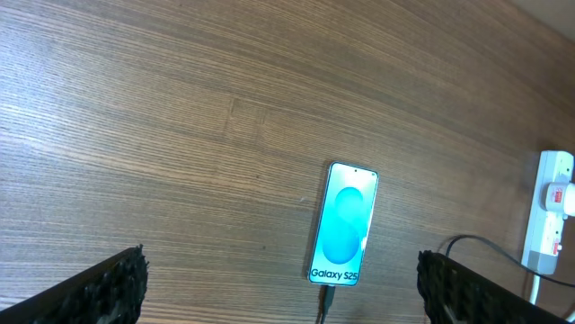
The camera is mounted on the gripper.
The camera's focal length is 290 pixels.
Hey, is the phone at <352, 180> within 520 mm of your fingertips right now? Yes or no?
yes

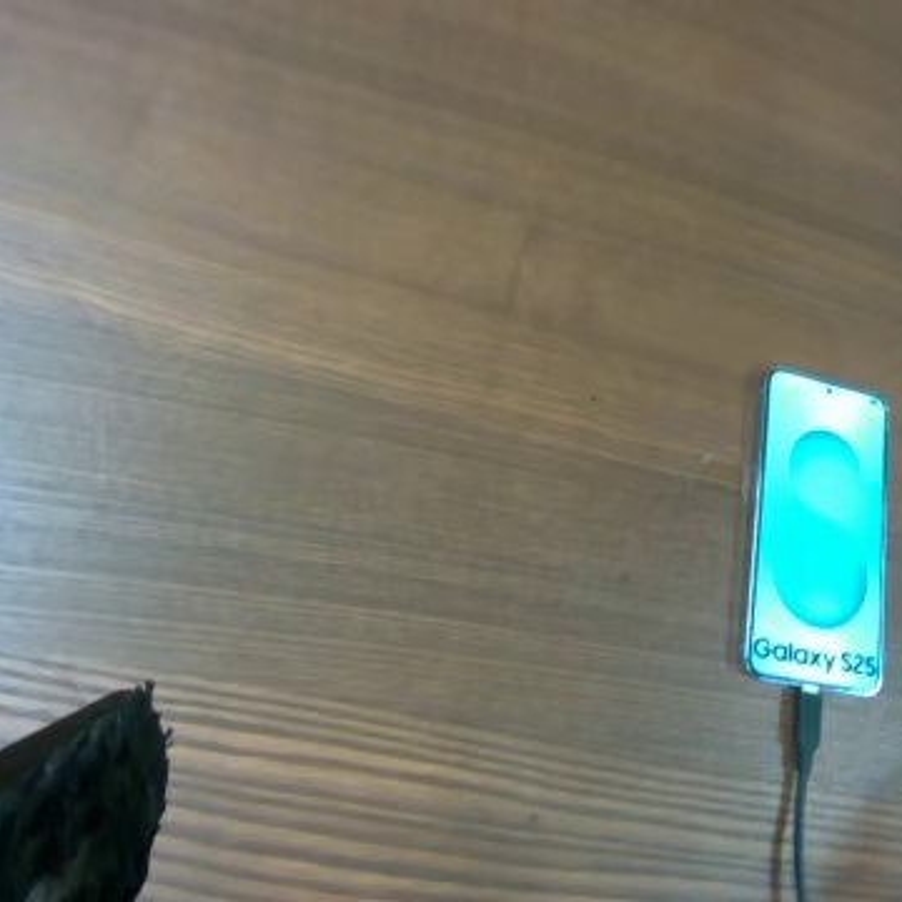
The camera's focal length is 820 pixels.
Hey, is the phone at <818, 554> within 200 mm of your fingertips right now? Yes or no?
no

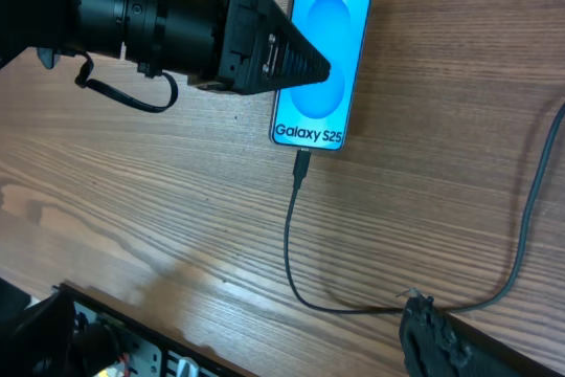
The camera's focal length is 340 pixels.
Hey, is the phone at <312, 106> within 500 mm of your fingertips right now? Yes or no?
yes

